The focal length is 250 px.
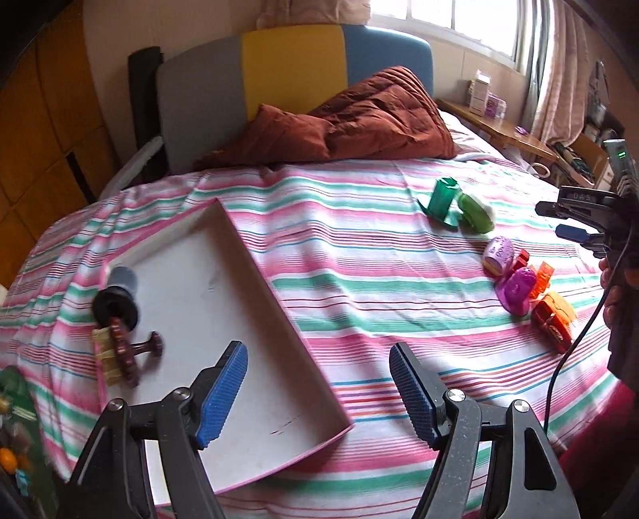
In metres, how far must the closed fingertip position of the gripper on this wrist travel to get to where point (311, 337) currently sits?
0.074

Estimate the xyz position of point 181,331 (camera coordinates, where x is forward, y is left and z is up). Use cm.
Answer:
(20.6, 13.1, -5.1)

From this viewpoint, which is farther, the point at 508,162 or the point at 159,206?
the point at 508,162

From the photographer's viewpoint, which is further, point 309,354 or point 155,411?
point 309,354

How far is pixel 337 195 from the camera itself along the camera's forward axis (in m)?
0.335

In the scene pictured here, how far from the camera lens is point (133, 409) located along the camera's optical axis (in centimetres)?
6.1

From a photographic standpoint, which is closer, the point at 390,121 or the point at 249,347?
the point at 249,347

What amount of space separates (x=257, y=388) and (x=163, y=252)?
218 millimetres

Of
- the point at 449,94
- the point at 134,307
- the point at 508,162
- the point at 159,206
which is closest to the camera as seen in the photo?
the point at 134,307

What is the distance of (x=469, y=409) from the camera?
0.061 metres

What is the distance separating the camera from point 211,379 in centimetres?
8.2

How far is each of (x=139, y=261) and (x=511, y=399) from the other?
0.451 metres

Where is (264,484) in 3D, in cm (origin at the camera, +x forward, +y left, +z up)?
(13.0, 3.9, -15.2)

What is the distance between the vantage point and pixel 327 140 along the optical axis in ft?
1.242

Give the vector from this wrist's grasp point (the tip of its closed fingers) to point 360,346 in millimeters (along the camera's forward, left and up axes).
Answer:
(58, -34, -19)

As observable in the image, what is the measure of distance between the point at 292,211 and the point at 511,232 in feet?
1.132

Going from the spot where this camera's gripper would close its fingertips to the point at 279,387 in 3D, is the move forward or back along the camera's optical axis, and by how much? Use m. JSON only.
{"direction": "forward", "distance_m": 0.045}

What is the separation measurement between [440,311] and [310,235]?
159 mm

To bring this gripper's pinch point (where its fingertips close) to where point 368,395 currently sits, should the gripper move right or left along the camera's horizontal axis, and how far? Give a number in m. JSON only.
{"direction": "right", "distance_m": 0.039}

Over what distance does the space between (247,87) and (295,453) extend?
1008 millimetres

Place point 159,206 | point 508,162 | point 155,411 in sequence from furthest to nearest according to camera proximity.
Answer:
1. point 508,162
2. point 159,206
3. point 155,411

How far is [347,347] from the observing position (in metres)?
0.194

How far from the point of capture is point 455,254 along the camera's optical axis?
26.9cm

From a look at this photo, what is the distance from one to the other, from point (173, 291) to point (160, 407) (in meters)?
0.205

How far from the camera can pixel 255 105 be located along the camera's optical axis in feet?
2.375

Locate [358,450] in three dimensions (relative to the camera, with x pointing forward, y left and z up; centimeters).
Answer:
(14.4, -2.9, -12.4)

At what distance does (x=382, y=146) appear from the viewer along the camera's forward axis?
0.384 m
